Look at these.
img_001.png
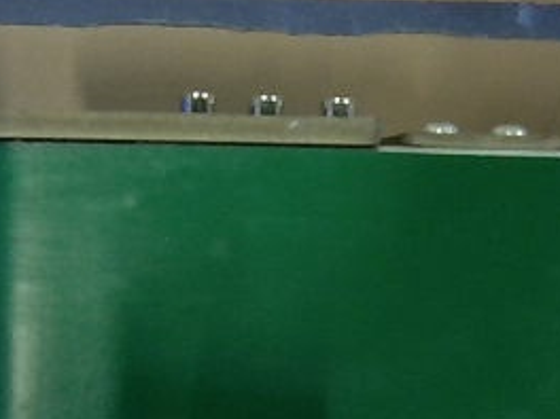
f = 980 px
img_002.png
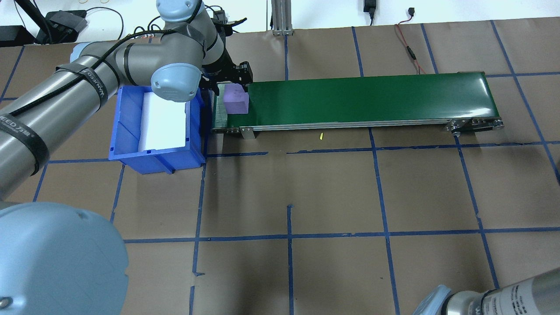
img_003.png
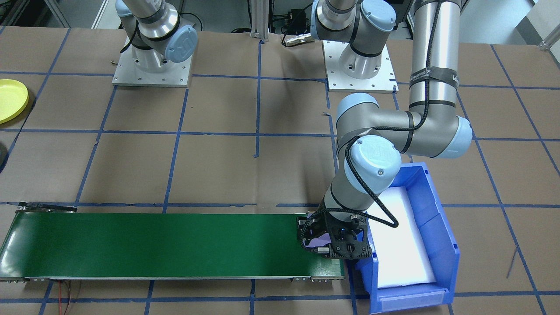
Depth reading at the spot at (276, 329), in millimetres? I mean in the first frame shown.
190

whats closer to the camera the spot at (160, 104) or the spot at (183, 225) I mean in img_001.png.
spot at (183, 225)

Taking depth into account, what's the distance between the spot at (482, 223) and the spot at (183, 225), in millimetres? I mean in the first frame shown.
59

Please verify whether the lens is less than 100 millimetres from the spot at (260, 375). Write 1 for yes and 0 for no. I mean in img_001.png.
0

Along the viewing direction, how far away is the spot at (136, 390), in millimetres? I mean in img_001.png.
188

